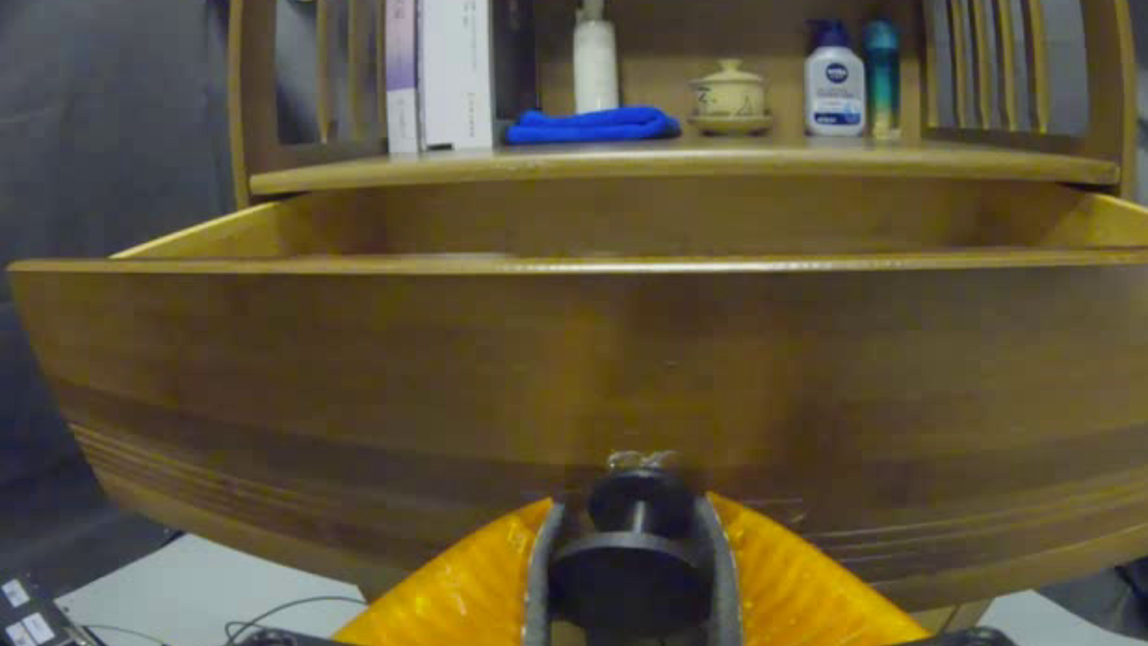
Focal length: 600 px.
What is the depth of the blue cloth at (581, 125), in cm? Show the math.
Actual size ≈ 14.4 cm
Edge pixels: (507, 129), (678, 122)
Size in pixels = √((678 - 507)² + (129 - 122)²) = 171 px
Depth = focal length × actual size / size in pixels = 600 × 14.4 / 171 = 50.5 cm
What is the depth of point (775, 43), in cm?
57.9
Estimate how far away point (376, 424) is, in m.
0.151
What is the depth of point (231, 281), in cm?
14.3
